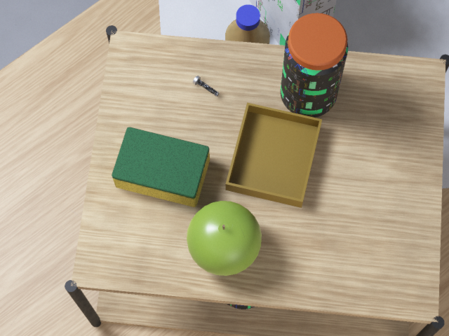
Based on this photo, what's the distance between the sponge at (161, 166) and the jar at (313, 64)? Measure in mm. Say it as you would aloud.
two hundred six millimetres
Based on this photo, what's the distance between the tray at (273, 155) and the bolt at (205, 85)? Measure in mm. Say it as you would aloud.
one hundred seventeen millimetres
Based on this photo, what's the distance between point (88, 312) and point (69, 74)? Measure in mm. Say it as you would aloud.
three hundred seventy-eight millimetres
